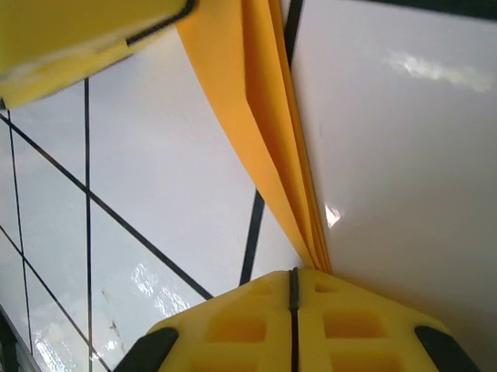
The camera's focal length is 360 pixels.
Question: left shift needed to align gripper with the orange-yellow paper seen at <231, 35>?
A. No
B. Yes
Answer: B

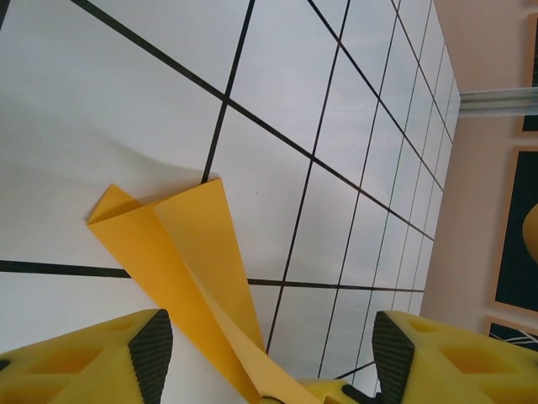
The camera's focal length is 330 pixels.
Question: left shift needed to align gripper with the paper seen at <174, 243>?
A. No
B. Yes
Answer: B

